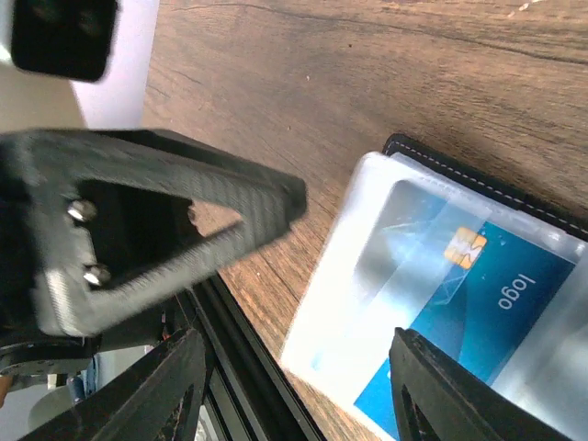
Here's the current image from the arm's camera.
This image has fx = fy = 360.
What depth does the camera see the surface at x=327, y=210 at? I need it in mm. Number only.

177

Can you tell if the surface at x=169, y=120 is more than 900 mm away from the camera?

nope

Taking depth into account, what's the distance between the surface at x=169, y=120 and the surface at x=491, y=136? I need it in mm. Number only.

342

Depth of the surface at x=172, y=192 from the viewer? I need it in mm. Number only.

108

